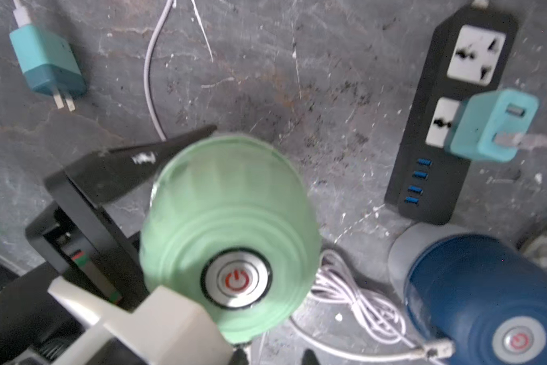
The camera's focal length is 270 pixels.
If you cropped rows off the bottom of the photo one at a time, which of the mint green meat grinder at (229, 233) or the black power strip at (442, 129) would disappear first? The mint green meat grinder.
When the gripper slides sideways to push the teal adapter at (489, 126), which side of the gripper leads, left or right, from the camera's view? Right.
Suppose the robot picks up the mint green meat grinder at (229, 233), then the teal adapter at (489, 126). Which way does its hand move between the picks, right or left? Right.
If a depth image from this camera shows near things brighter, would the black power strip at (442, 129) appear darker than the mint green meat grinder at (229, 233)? Yes.
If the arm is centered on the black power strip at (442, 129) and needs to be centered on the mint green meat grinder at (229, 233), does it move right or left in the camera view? Left.
